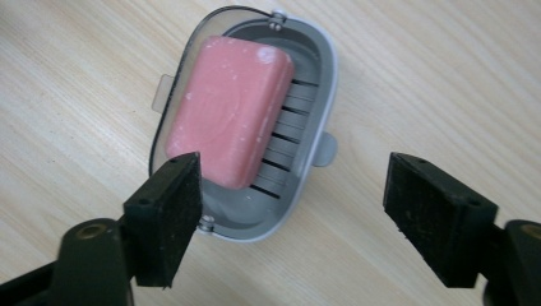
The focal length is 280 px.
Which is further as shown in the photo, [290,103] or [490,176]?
[490,176]

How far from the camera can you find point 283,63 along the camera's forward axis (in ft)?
0.512

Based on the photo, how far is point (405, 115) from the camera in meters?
0.210

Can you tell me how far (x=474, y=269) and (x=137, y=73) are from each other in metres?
0.215

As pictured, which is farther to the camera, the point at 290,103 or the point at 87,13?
the point at 87,13

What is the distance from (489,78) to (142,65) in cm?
26.1

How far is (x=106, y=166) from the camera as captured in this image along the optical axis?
0.202 m

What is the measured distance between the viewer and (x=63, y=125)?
19.9cm

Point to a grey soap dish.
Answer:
(313, 115)

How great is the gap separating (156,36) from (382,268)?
0.795ft

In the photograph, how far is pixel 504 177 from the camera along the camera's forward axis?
214 mm

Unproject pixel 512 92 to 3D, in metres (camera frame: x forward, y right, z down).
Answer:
(0.212, 0.187, -0.047)

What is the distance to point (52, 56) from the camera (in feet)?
0.649

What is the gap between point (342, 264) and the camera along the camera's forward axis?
21.1 cm

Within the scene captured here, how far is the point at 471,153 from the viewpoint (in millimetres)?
213

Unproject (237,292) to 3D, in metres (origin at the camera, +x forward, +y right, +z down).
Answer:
(0.209, -0.024, 0.106)

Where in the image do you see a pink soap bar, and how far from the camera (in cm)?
(230, 109), 15.9 cm

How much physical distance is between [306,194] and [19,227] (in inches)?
8.31
